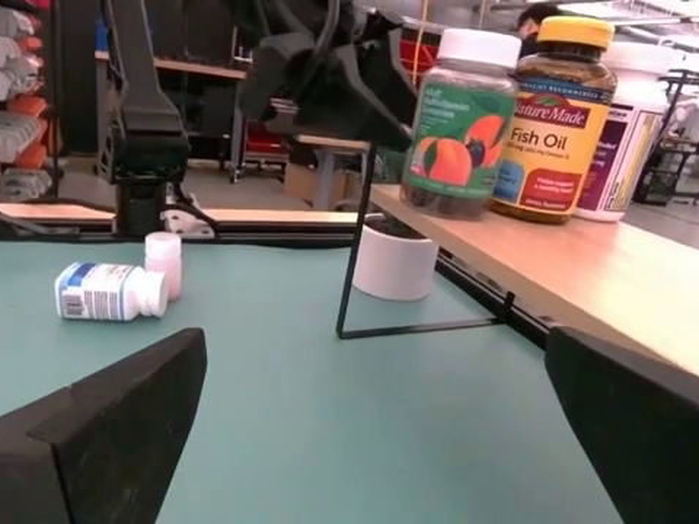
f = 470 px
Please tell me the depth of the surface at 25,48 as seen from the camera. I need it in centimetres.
231.5 centimetres

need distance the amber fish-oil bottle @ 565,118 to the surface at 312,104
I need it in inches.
6.6 inches

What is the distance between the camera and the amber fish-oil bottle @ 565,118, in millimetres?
316 millimetres

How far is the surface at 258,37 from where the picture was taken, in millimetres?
326 millimetres

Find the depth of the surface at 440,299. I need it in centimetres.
55.0 centimetres

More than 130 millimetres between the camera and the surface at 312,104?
yes

